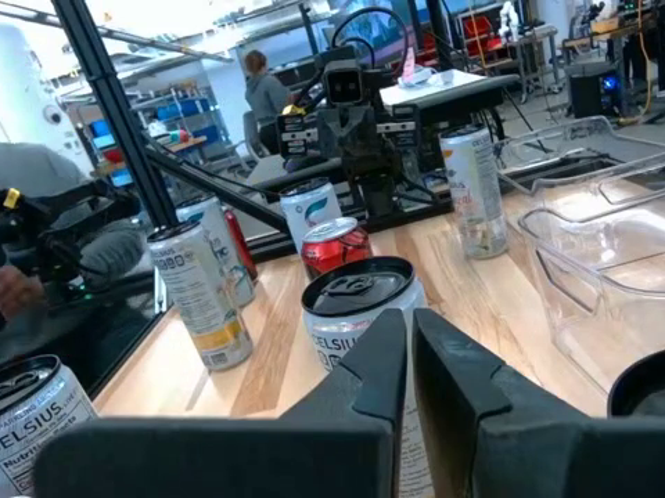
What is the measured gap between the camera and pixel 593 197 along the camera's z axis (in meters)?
0.618

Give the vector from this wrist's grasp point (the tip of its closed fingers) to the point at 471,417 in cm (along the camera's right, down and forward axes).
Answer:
(0.0, 0.4, -4.7)

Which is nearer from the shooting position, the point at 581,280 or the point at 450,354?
the point at 450,354

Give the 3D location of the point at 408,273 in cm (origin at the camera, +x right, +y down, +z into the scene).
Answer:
(3.5, 1.1, 20.4)

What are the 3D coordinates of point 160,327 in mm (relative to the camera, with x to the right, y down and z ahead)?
(-245, 112, 662)

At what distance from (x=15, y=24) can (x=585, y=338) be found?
17.194 feet

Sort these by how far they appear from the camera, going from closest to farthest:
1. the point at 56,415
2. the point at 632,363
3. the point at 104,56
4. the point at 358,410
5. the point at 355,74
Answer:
the point at 358,410, the point at 56,415, the point at 632,363, the point at 355,74, the point at 104,56

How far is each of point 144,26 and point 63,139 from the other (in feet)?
4.260

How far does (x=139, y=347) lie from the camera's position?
0.616 metres

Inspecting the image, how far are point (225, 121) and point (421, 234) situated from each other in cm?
436.7

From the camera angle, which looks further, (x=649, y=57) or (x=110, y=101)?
(x=649, y=57)

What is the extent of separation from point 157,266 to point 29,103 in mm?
4730

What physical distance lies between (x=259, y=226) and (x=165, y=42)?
4271mm

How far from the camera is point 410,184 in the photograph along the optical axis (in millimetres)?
809

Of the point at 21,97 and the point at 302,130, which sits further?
the point at 21,97

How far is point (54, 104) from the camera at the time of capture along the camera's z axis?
14.289ft

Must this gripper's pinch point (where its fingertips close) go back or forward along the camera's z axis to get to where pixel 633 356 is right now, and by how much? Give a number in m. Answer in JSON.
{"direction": "forward", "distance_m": 0.209}

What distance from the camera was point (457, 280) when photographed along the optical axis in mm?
516

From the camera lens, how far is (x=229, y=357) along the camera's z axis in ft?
1.590

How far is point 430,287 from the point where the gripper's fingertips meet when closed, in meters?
0.427

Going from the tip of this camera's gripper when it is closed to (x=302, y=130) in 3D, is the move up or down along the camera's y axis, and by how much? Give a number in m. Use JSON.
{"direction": "up", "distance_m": 0.174}

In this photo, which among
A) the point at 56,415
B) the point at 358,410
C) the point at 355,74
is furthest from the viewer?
the point at 355,74

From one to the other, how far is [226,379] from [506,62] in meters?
4.959

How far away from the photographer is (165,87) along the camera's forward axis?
4.510 metres

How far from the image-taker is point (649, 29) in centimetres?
402.8

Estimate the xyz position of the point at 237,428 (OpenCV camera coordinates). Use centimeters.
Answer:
(-0.7, 1.4, 3.6)

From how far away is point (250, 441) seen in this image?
0.117 feet
